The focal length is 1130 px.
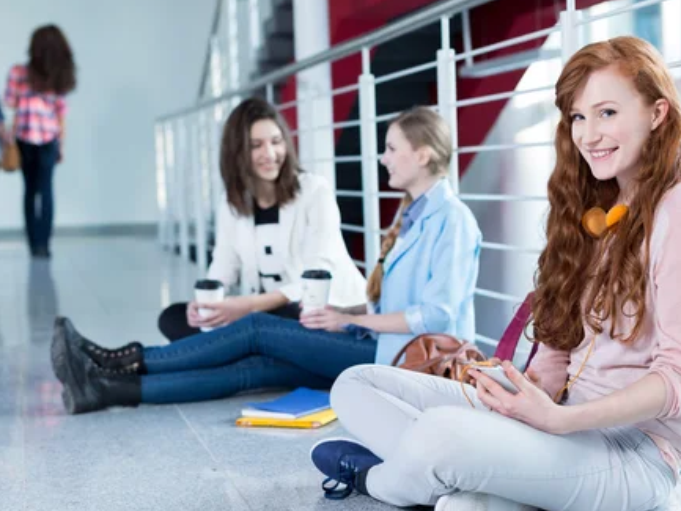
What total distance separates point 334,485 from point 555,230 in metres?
0.61

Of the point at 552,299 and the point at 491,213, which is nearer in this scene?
the point at 552,299

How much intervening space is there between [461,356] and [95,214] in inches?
318

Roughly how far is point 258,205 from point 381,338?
679 mm

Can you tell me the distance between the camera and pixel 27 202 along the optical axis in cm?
752

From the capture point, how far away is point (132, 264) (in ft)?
22.4

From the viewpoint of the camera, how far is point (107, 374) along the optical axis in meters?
2.74

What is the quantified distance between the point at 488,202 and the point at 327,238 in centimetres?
252

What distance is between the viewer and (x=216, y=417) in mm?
2632

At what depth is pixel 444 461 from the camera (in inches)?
62.8

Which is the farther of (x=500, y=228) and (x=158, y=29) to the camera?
(x=158, y=29)

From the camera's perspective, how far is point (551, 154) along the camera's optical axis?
8.88 ft

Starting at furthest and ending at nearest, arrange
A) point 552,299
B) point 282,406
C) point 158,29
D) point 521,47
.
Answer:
point 158,29, point 521,47, point 282,406, point 552,299

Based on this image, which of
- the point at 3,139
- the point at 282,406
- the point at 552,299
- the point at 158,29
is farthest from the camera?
the point at 158,29

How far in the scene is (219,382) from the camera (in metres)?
2.77

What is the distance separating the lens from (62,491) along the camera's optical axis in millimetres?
2057

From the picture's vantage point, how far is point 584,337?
1.73 m

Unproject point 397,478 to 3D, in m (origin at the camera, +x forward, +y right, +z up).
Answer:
(1.75, 0.09, -0.35)

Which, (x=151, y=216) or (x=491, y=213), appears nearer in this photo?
(x=491, y=213)

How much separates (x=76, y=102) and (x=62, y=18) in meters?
0.71

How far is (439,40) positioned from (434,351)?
126 inches

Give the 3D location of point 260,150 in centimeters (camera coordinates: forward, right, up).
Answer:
(295, -21, 27)

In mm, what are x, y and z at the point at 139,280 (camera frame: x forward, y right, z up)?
(5854, -1038, -130)
